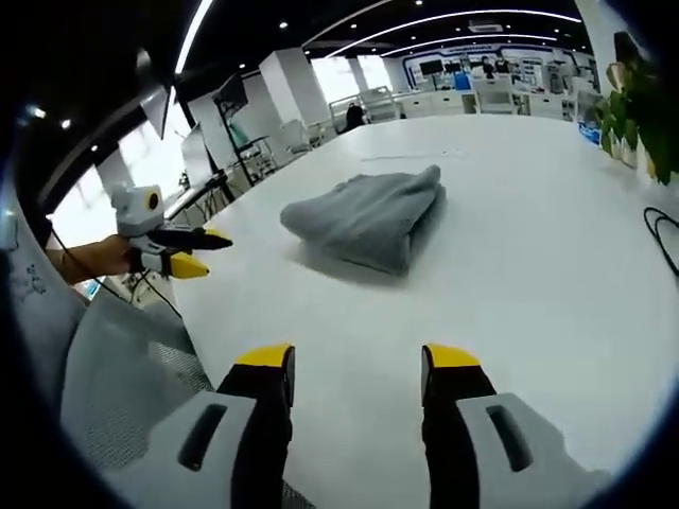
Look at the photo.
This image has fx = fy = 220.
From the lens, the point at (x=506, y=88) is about 1536 mm away.
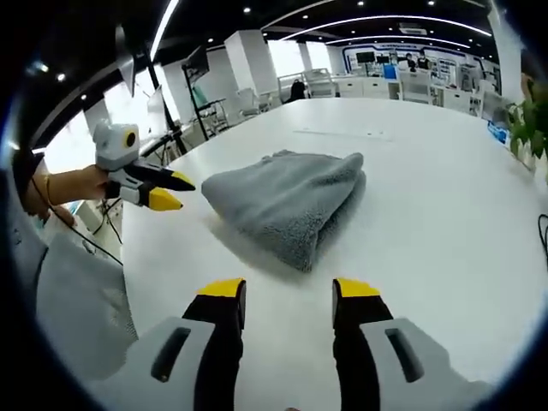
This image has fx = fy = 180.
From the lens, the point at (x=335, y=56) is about 5056 mm away.
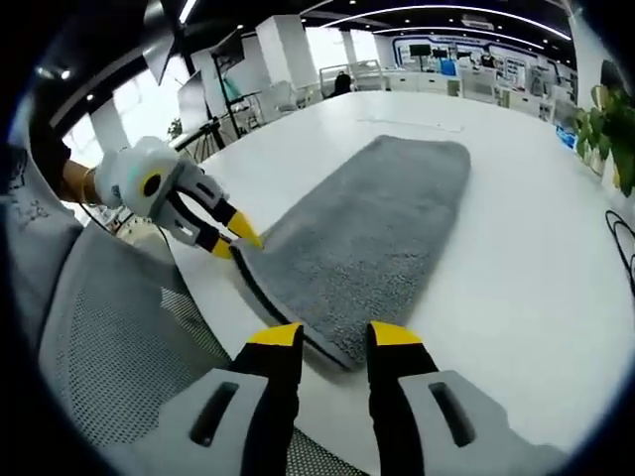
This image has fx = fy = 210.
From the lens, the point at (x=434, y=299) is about 154 mm away.
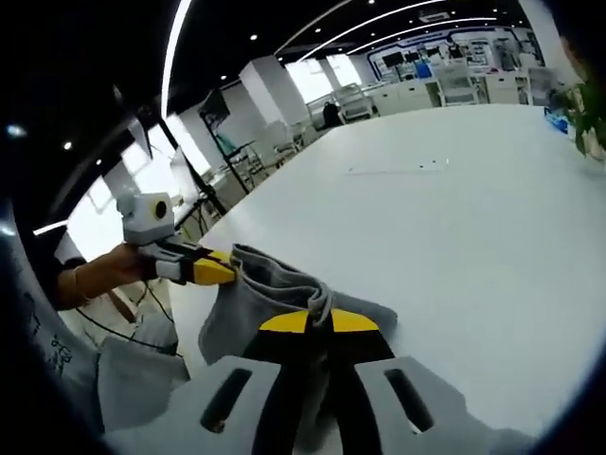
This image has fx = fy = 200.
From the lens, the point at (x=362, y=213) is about 360 mm away.
